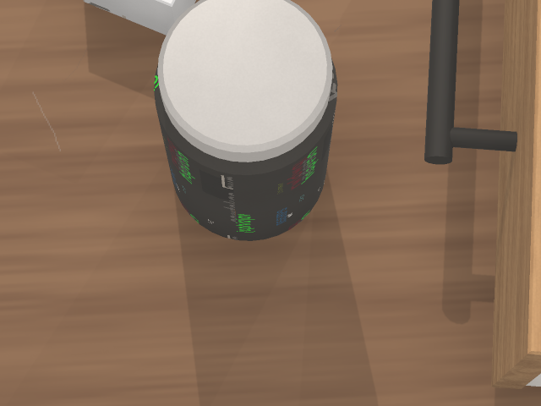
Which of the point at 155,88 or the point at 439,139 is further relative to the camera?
the point at 439,139

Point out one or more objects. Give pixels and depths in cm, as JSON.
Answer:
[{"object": "jar", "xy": [246, 114], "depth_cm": 48.4}]

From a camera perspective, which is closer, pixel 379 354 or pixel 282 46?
pixel 282 46

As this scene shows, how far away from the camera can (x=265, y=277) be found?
0.595 meters

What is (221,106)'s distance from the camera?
1.590 ft

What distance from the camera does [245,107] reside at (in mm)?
485

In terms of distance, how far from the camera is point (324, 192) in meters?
0.605

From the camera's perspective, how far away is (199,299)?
59.2 centimetres

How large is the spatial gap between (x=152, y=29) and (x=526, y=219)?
0.197 metres

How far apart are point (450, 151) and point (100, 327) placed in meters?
0.162

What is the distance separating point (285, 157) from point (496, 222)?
139 millimetres

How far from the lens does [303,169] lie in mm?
519

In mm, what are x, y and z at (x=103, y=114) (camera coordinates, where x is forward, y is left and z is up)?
(614, 72, 38)

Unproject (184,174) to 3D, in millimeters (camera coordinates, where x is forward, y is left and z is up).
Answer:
(533, 32, 11)

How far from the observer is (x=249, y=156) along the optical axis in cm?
48.7

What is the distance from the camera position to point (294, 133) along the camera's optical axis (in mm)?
483

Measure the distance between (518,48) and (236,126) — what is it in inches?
5.69

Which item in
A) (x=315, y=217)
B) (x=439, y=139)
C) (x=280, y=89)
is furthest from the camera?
(x=315, y=217)
